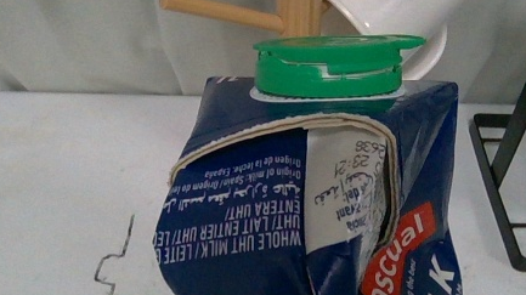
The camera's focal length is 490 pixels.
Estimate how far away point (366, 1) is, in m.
0.224
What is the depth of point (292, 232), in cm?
6.6
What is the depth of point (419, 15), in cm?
23.2
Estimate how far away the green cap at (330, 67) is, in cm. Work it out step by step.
Real size ≈ 2.7 cm
Opposite edges: (257, 69), (401, 66)
Apparent size = √((401 − 257)² + (69 − 66)²) = 144 px
Depth = focal length × real size ÷ apparent size = 490 × 2.7 ÷ 144 = 9.2 cm
